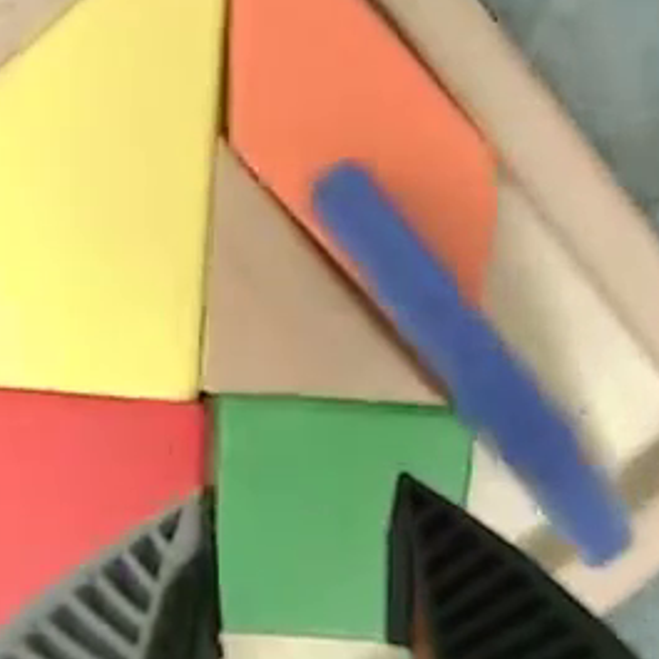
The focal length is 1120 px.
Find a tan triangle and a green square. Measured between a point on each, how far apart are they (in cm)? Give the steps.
Tan triangle: pixel (277, 312), depth ~ 15.4 cm
Green square: pixel (334, 498), depth ~ 15.8 cm
Difference across the image ~ 2.7 cm
Depth difference = 15.8 - 15.4 = 0.4 cm
Distance = sqrt(difference across the image**2 + depth difference**2) = sqrt(2.7**2 + 0.4**2) = 2.7 cm
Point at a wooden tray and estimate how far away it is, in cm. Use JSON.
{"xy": [650, 312], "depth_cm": 15.6}
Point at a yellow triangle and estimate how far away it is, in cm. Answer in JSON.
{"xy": [43, 212], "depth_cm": 15.2}
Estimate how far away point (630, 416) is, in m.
0.162
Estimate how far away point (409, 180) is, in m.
0.150
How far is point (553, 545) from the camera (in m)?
0.168
